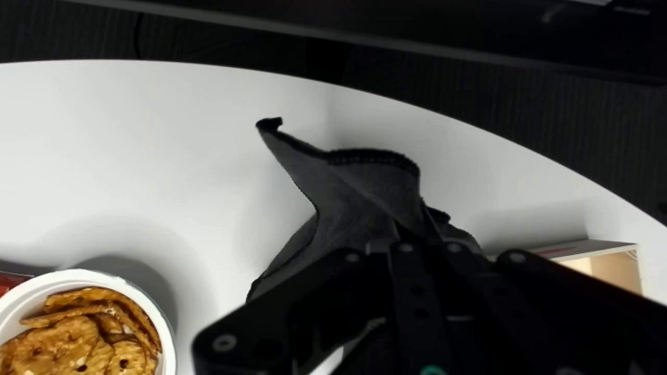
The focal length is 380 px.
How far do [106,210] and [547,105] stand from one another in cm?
120.7

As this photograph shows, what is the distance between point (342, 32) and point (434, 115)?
148mm

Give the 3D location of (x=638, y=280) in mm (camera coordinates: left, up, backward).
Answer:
(-276, -84, -349)

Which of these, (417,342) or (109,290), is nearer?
(417,342)

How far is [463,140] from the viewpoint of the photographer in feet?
1.314

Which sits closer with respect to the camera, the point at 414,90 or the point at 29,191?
the point at 29,191

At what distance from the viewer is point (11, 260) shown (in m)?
0.353

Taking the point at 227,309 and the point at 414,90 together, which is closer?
the point at 227,309

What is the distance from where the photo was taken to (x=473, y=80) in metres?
1.148

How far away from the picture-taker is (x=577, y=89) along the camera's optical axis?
1173 millimetres

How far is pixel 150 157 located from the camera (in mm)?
369

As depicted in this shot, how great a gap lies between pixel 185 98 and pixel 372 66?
2.736ft

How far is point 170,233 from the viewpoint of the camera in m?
0.367

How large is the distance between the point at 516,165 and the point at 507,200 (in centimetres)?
3.9

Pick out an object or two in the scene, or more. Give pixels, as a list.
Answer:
- cloth [354,203]

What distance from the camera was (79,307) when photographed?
0.329 meters

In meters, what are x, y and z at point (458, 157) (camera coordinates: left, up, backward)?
(-0.127, 0.033, -0.398)

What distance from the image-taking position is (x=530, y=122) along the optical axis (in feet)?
3.798
